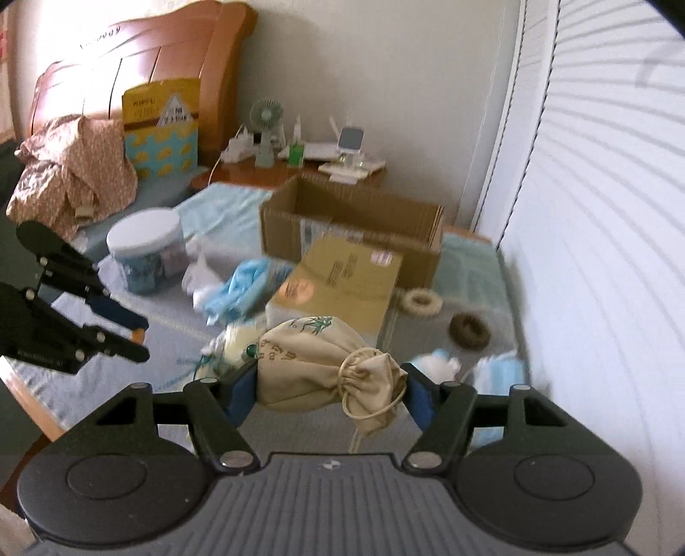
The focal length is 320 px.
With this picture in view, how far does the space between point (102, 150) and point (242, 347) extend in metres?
0.867

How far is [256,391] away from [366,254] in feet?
0.777

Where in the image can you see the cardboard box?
(351, 227)

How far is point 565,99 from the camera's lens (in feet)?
0.958

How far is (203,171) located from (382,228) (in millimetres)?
715

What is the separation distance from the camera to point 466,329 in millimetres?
314

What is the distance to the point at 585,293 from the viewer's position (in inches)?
9.11

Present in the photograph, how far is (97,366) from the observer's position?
0.826ft

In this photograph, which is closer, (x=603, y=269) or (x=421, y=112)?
(x=603, y=269)

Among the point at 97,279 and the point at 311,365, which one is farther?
the point at 97,279

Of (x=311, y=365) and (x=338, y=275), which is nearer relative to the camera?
(x=311, y=365)

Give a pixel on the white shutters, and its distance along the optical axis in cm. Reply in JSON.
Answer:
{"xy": [600, 214], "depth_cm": 22.0}

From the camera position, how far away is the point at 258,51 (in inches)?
34.15

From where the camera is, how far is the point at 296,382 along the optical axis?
4.52 inches

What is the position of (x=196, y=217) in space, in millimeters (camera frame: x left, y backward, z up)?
(235, -499, 130)

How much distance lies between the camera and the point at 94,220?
638 mm

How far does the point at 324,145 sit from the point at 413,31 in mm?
501

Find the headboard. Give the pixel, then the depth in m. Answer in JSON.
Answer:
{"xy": [129, 77], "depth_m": 0.873}

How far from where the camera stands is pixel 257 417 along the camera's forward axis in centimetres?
23.9

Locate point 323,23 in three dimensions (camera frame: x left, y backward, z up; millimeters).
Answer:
(34, -767, 890)
